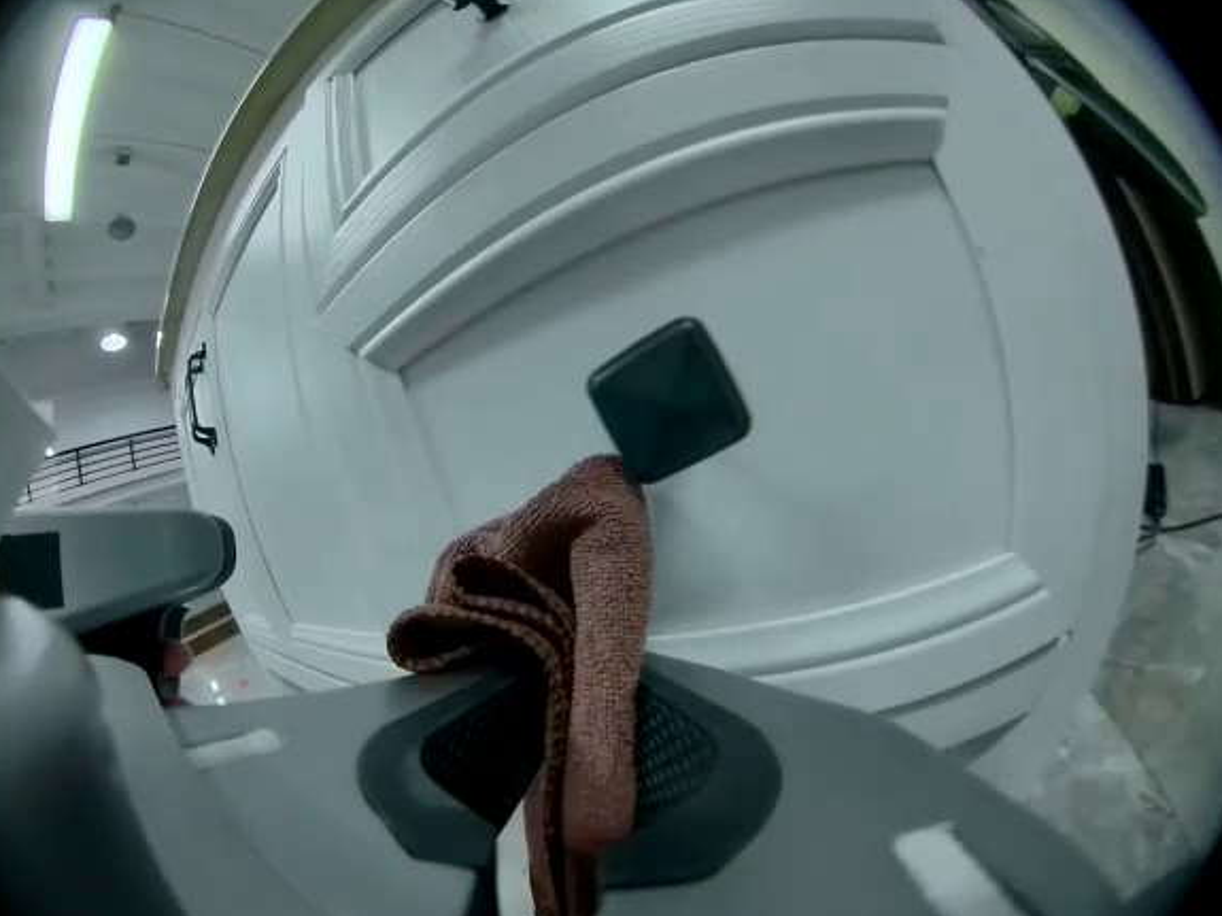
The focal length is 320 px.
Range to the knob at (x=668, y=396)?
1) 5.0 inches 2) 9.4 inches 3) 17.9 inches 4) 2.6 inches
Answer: 4)
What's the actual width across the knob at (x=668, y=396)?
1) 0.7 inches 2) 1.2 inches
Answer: 2)
